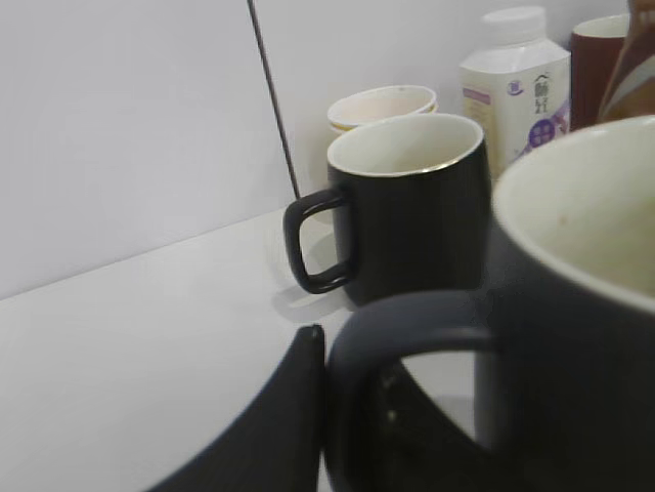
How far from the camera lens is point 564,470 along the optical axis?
0.273 ft

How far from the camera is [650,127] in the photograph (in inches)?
4.33

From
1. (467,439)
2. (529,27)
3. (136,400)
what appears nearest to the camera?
(467,439)

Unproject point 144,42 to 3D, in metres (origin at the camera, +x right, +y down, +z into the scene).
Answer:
(-0.117, -0.119, 0.324)

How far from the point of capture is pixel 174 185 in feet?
1.216

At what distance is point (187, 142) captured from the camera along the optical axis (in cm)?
36.0

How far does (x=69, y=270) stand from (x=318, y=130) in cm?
21.2

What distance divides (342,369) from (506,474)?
3.4cm

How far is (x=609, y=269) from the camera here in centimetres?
12.4

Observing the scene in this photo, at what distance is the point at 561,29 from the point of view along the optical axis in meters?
0.445

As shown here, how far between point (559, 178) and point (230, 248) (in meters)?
0.285

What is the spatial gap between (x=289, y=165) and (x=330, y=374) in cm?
31.9

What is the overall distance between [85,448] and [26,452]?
0.100 ft

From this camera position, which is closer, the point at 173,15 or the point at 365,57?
the point at 173,15

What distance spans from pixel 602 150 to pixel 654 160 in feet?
0.040

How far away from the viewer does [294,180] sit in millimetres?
409

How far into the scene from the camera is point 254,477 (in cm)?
6.3

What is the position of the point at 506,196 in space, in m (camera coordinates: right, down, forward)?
(0.034, -0.006, 0.098)

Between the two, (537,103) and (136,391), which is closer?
(136,391)

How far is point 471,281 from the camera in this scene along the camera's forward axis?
0.838 ft

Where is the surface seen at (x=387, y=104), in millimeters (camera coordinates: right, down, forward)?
(42, -87, 351)

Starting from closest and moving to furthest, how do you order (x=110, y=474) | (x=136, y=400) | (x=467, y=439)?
(x=467, y=439), (x=110, y=474), (x=136, y=400)
